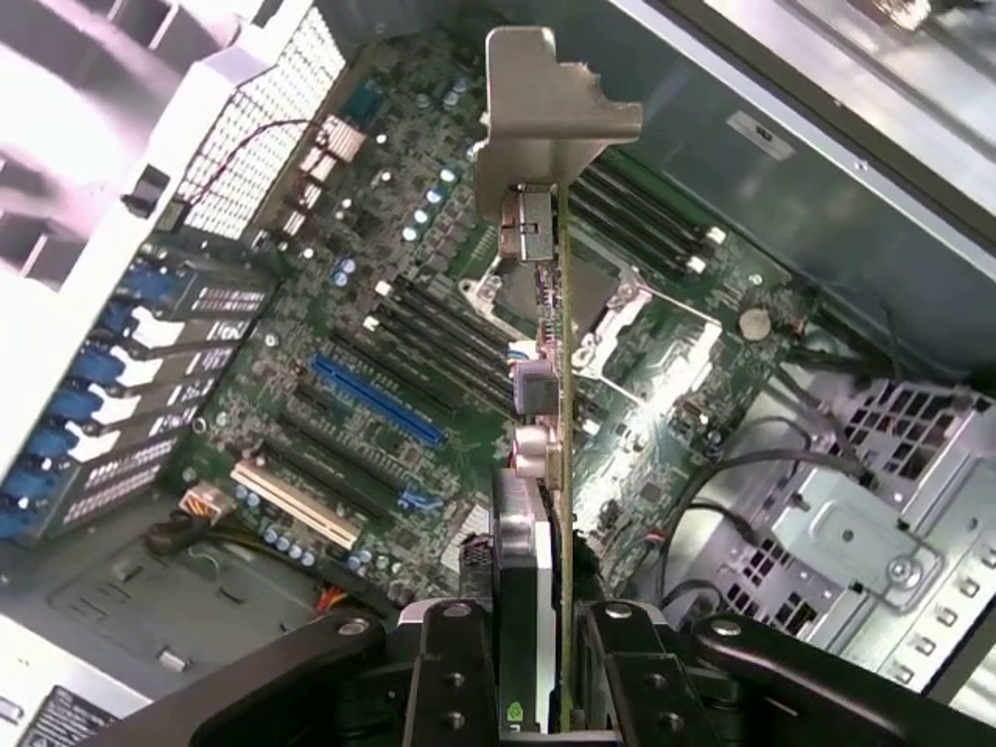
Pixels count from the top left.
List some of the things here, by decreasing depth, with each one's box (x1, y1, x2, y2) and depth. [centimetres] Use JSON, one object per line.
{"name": "black cable", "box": [688, 500, 759, 546], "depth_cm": 40.2}
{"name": "black cable", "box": [775, 367, 861, 464], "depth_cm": 39.8}
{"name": "black cable", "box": [784, 347, 895, 380], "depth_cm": 39.2}
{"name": "black cable", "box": [814, 283, 904, 381], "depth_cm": 38.8}
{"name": "black cable", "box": [658, 579, 727, 612], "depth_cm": 38.2}
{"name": "green motherboard", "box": [171, 33, 812, 604], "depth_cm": 37.8}
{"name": "white expansion slot", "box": [230, 461, 358, 549], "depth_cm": 37.1}
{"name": "blue expansion slot", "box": [311, 355, 445, 447], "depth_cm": 36.8}
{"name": "black cable", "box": [143, 509, 210, 556], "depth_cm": 33.1}
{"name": "black cable", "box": [655, 450, 868, 599], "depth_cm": 32.5}

